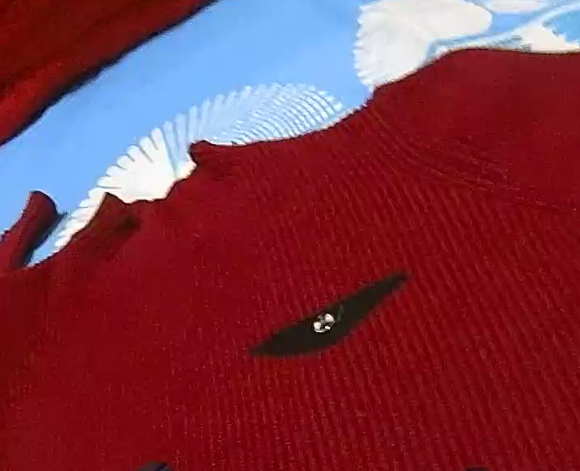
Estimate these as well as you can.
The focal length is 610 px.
[request] Estimate the distance between the camera and pixel column 256, row 268.
[A] 19.4 centimeters
[B] 34.3 centimeters
[reply] [B] 34.3 centimeters
[request] Can you tell me whether pixel column 537, row 437 or pixel column 377, row 132 is closer to the camera?
[A] pixel column 377, row 132
[B] pixel column 537, row 437
[reply] [B] pixel column 537, row 437
[request] Pixel column 553, row 406 vs pixel column 160, row 56, which is nearer the lens?
[A] pixel column 160, row 56
[B] pixel column 553, row 406
[reply] [B] pixel column 553, row 406
